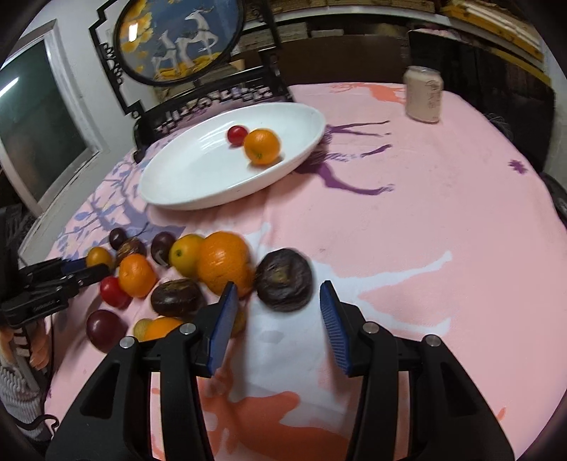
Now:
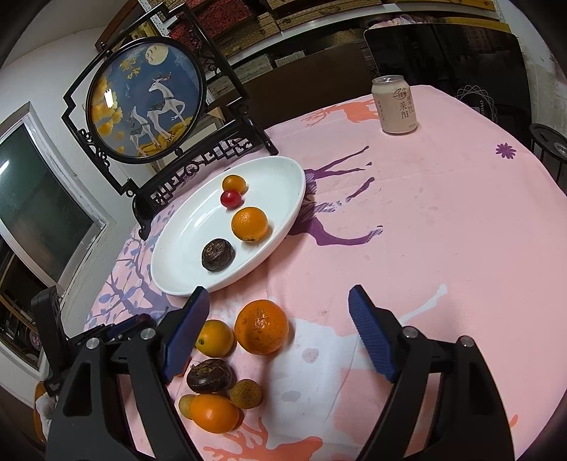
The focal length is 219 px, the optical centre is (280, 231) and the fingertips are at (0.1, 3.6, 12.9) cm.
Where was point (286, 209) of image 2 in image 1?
[298, 147]
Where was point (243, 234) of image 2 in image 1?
[252, 151]
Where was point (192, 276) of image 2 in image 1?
[181, 194]
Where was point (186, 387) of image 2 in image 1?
[148, 307]
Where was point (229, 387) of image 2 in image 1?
[197, 313]
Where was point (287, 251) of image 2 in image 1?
[291, 185]
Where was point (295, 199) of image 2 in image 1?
[309, 141]
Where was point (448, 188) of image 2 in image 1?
[461, 174]
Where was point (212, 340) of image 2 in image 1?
[191, 254]
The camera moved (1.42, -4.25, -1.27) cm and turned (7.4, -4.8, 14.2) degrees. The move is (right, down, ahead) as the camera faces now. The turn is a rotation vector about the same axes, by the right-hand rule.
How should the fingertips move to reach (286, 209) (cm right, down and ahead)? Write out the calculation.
Match in image 1: (298, 147)
Lens distortion: too large to triangulate
Depth ≈ 26.7 cm
Right of the camera = (x − centre x) × depth / focal length = (286 − 280) × 26.7 / 219 = 0.7 cm
Down from the camera = (y − centre y) × depth / focal length = (209 − 231) × 26.7 / 219 = -2.7 cm
Offset = (right, down, depth) − fingertips = (0.7, -2.7, 26.7) − (0.1, 3.6, 12.9) = (0.6, -6.3, 13.8) cm
Would the fingertips close on that exact spot? no
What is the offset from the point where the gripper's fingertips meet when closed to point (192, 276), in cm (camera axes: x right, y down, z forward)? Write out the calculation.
Match in image 1: (181, 194)
Lens distortion: too large to triangulate
Depth ≈ 26.6 cm
Right of the camera ≈ -11.6 cm
Down from the camera ≈ 5.9 cm
Offset = (right, down, depth) − fingertips = (-11.6, 5.9, 26.6) − (0.1, 3.6, 12.9) = (-11.7, 2.3, 13.7) cm
Would the fingertips close on that exact spot? no
